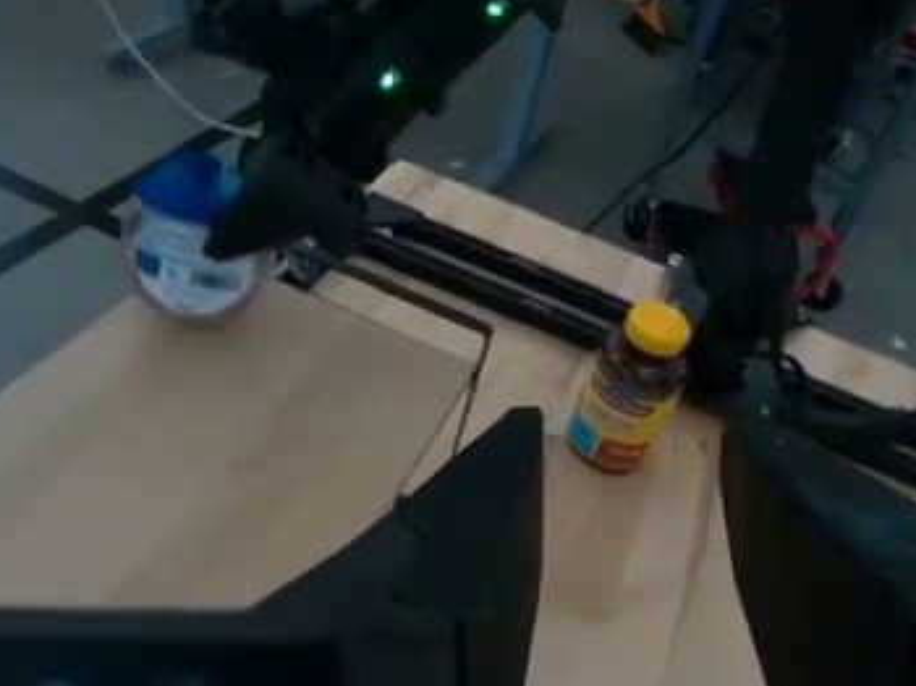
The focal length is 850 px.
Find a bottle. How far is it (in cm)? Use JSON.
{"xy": [632, 388], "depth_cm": 63.4}
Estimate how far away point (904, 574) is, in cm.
6.5
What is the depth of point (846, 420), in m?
0.77
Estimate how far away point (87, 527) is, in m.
0.37
